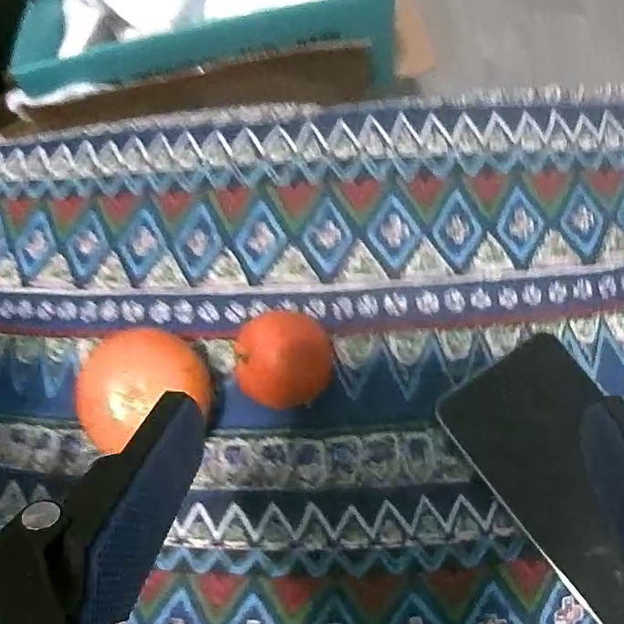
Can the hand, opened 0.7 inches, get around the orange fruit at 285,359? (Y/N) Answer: N
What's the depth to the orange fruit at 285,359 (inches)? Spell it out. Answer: nine inches
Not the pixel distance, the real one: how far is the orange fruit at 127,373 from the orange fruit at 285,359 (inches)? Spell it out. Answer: three inches
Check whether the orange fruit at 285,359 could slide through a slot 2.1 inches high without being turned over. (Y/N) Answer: Y
